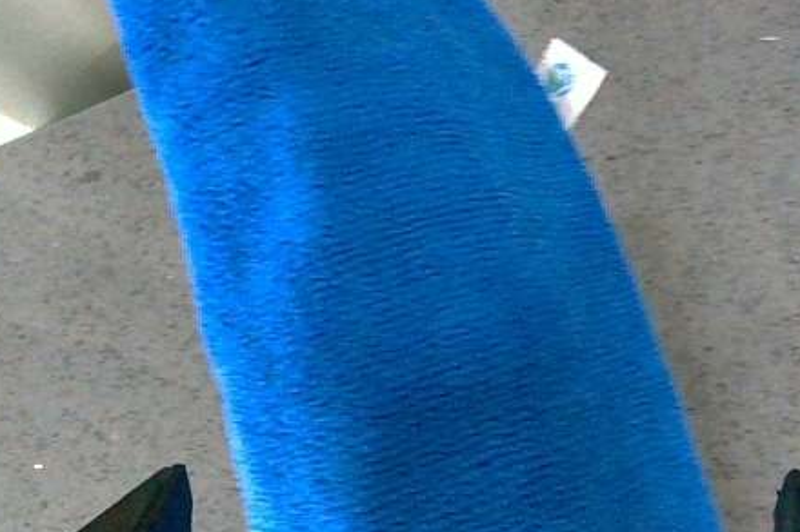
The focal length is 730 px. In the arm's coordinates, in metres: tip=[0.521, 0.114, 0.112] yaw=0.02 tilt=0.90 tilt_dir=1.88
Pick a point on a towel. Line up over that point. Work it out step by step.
Towel: pixel (430, 387)
Where the gripper would land: (519, 521)
Offset right in the image ≈ -0.015 m
Offset up in the image ≈ 0.024 m
Image right, in the arm's axes = (cos(yaw), sin(yaw)) = (cos(0.02), sin(0.02)) = (1.000, 0.020)
Image up, in the arm's axes = (-sin(yaw), cos(yaw)) = (-0.020, 1.000)
Move = offset right × image right + offset up × image up = -0.015 × (1.000, 0.020) + 0.024 × (-0.020, 1.000) = (-0.015, 0.024) m
Target = tip + move = (0.521, 0.114) + (-0.015, 0.024) = (0.506, 0.138) m
Length of the move = √((-0.015)² + 0.024²) = 0.028 m
Lined up before moving (within 0.02 m)? 0.028 ≥ 0.02, so no
